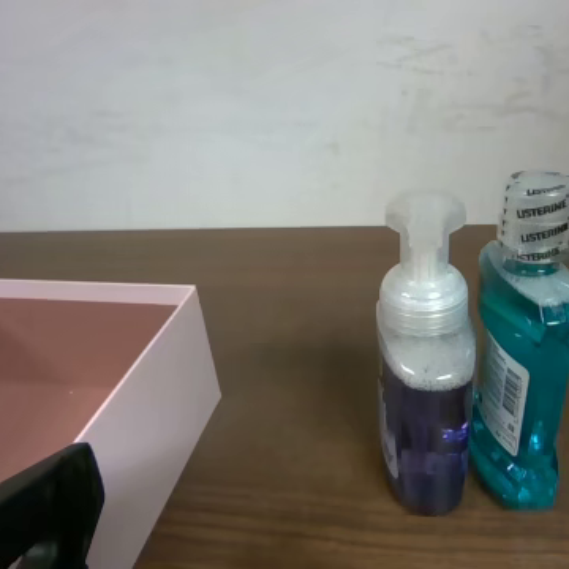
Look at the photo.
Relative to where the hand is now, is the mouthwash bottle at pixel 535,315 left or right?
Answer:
Right
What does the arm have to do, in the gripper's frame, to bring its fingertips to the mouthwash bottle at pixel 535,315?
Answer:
Right: 7.9 cm, down: 3.1 cm and forward: 12.0 cm
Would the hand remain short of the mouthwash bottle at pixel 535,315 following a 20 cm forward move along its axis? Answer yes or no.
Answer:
No
